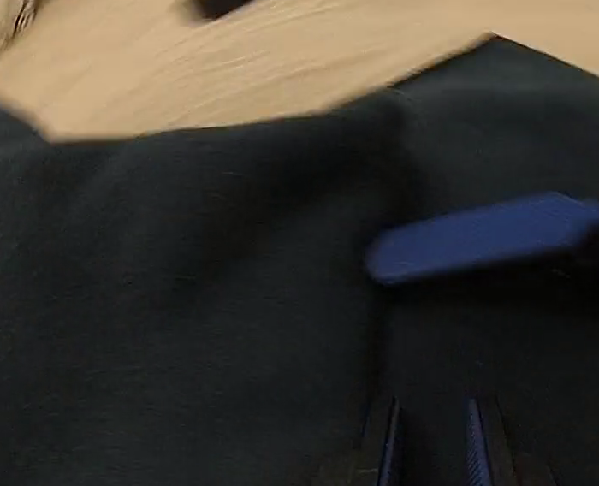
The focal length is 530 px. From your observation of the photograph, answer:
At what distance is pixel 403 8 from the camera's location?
392 millimetres

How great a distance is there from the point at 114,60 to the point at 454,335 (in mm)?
517

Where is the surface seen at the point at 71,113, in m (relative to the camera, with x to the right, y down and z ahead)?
(-0.211, -0.116, 0.444)

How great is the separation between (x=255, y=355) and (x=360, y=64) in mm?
241

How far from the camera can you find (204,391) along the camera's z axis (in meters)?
0.133

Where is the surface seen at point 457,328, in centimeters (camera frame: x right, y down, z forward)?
(4.2, 2.3, 13.9)

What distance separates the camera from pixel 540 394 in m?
0.120

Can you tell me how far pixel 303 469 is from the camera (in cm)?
11.6

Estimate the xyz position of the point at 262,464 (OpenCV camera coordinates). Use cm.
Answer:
(-1.1, 5.1, 11.8)

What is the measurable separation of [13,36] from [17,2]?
0.480 feet

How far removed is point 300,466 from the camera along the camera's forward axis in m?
0.117

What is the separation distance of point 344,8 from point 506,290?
359 millimetres

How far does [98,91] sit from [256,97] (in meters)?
0.215

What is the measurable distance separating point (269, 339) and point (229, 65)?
0.303 metres

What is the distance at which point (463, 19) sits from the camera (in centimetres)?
34.9

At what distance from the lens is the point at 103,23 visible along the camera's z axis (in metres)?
0.738

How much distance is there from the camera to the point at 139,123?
364 millimetres

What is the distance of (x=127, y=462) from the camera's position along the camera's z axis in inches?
4.87
